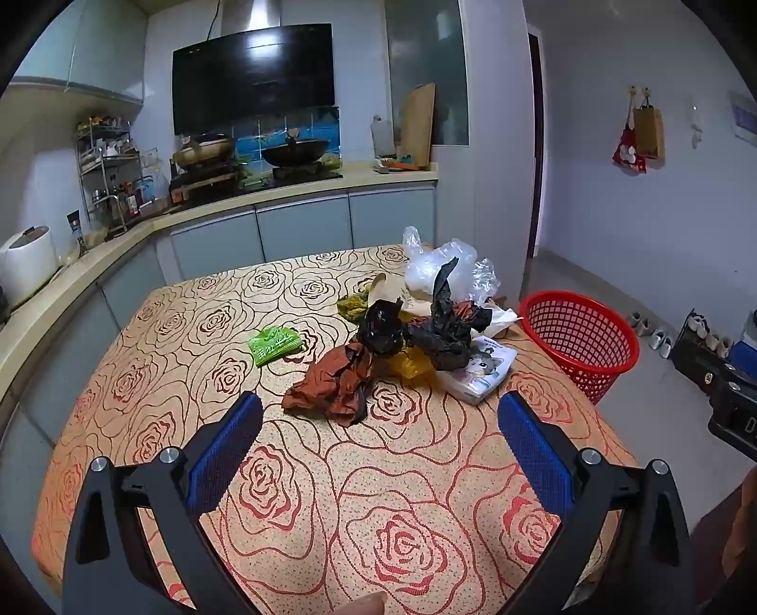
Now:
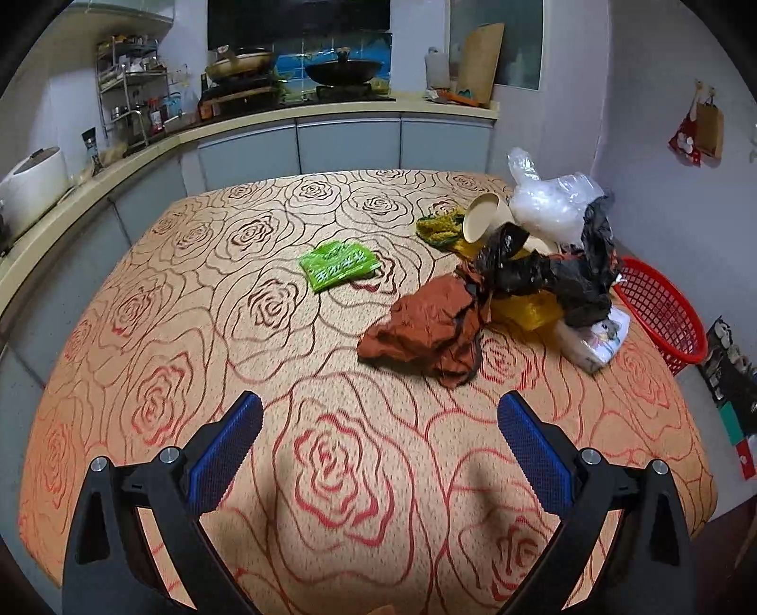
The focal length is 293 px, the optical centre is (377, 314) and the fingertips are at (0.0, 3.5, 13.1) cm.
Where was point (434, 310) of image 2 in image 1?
[322, 372]
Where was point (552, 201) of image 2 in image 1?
[434, 269]
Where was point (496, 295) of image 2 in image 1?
[380, 355]
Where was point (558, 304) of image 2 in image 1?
[426, 356]
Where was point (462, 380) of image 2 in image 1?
[352, 420]
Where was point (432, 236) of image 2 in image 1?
[347, 313]
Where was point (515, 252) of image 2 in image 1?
[396, 319]
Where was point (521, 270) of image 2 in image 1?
[387, 336]
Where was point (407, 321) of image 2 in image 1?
[306, 382]
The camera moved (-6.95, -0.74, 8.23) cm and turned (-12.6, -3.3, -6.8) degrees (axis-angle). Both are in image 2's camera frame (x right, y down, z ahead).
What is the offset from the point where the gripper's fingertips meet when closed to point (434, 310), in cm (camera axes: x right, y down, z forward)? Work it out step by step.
In image 1: (322, 372)
Lens distortion: small
Corrected for the turn = (322, 372) rotated by (12.6, 3.3, 6.8) degrees = (338, 301)
Shift in x = 338 − 434 = -96 px
Pixels from centre = 338 − 377 = -39 px
Depth = (focal length × move right − pixels from centre × move ahead) / shift = (293 × (-6.95) − (-39) × 8.23) / (-96) = (-2036.35 − (-320.97)) / (-96) = -1715.38 / (-96) = 17.9 cm
Right of the camera = (x − centre x) × depth / focal length = (434 − 377) × 17.9 / 293 = 3.5 cm
Down from the camera = (y − centre y) × depth / focal length = (310 − 314) × 17.9 / 293 = -0.2 cm
Offset = (right, down, depth) − fingertips = (3.5, -0.2, 17.9) − (0.0, 3.5, 13.1) = (3.5, -3.7, 4.8) cm
Would closing now pinch that exact spot? no
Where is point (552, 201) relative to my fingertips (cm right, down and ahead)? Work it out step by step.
In image 1: (434, 269)
Lens distortion: too large to triangulate
Depth by eye ≈ 21.6 cm
Right of the camera ≈ 15.8 cm
Down from the camera ≈ -10.3 cm
Offset = (right, down, depth) − fingertips = (15.8, -10.3, 21.6) − (0.0, 3.5, 13.1) = (15.8, -13.8, 8.5) cm
Would closing now pinch that exact spot? no
